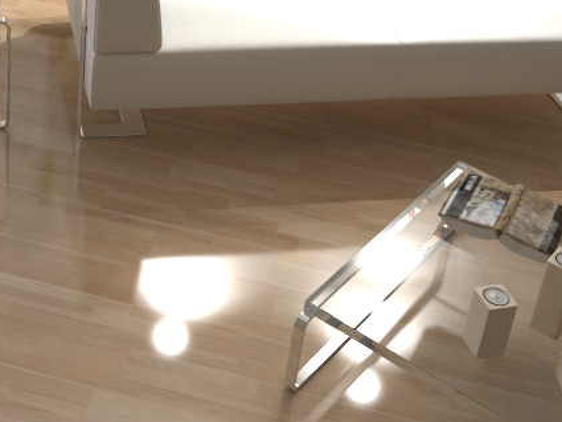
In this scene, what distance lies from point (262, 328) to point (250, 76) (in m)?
0.74

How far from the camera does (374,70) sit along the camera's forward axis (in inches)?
132

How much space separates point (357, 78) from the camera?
11.0ft

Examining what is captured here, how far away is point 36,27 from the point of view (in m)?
3.87

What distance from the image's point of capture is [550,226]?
2892 mm

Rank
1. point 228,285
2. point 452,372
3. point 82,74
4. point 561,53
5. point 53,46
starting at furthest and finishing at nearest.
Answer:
point 53,46 > point 561,53 > point 82,74 > point 228,285 > point 452,372

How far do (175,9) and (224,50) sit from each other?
0.22 metres

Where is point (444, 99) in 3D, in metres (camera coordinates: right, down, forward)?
(0.53, -0.36, 3.84)

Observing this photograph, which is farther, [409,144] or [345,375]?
[409,144]

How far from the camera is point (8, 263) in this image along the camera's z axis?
294 cm

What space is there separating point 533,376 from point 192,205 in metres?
1.07

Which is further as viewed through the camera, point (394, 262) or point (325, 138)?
point (325, 138)

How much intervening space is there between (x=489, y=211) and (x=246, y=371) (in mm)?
696

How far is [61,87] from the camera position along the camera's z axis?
3599mm

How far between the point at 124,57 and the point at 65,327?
29.7 inches

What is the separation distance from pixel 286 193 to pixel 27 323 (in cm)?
88

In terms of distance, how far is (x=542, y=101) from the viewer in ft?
12.8

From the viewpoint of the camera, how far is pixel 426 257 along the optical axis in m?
2.80

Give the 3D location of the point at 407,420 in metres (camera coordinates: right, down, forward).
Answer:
(0.27, 0.45, 2.75)

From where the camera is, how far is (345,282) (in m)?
2.69

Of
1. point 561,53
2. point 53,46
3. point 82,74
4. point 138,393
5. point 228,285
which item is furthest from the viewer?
point 53,46

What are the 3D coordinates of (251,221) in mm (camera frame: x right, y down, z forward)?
(-80, 26, 3214)

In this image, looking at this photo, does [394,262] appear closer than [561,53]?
Yes
